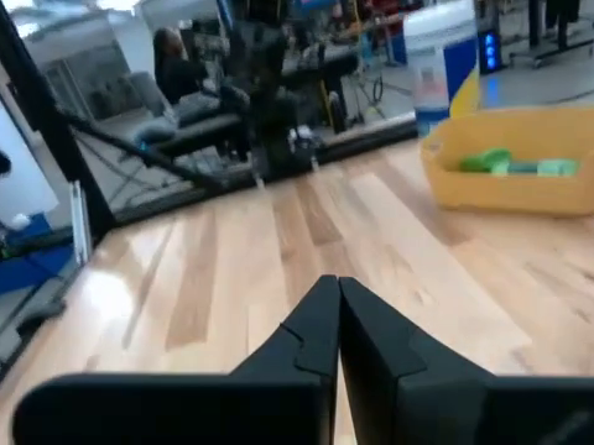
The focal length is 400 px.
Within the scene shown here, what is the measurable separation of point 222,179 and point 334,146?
23.3 centimetres

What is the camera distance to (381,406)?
2.66 inches

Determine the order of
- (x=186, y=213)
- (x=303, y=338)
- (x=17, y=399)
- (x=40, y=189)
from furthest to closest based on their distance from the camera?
1. (x=40, y=189)
2. (x=186, y=213)
3. (x=17, y=399)
4. (x=303, y=338)

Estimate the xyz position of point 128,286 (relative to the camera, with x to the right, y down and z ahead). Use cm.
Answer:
(-23.1, 8.7, 55.3)

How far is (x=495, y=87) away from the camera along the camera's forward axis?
13.134 ft

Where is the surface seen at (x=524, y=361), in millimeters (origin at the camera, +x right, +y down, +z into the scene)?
(160, 98, 281)

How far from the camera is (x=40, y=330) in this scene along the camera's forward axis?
513 millimetres

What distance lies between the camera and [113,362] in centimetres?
41.3

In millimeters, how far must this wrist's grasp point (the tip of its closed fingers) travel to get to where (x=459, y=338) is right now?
248

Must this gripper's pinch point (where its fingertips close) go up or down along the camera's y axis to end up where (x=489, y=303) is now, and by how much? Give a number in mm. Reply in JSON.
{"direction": "down", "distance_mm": 50}

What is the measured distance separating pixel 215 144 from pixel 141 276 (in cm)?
66.5

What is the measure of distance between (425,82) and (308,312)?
0.649 metres

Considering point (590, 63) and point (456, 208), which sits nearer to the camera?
point (456, 208)

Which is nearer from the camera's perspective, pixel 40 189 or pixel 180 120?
pixel 180 120

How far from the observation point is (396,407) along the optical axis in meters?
0.060

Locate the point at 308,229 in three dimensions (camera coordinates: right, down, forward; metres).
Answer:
(0.016, 0.009, 0.556)

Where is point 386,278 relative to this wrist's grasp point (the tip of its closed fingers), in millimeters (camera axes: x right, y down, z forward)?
(80, 38, 302)

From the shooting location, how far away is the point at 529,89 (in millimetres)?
3630

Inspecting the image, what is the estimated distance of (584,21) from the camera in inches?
175.93

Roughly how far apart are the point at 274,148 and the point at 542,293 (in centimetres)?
52.5

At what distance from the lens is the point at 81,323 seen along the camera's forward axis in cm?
50.0

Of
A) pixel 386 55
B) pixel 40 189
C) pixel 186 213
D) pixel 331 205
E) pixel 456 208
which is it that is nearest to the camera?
pixel 456 208

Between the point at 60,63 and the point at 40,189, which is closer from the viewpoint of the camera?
the point at 40,189

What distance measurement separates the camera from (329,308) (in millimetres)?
83

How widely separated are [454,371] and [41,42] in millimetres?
5048

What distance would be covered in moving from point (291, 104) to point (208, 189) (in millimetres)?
223

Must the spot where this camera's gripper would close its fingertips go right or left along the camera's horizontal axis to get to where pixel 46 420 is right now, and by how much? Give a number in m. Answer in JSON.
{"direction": "left", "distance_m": 0.034}
